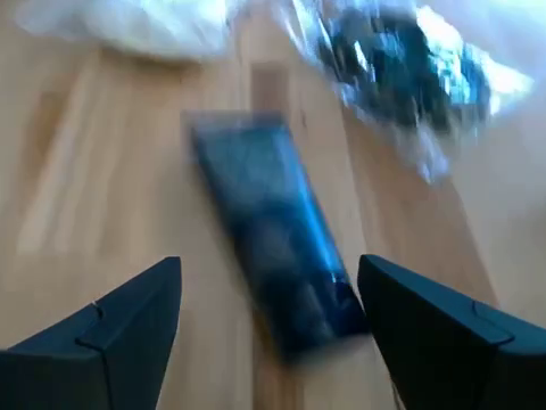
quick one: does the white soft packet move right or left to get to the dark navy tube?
right
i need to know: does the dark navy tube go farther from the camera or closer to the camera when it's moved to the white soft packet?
farther
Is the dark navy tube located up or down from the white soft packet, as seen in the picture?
down
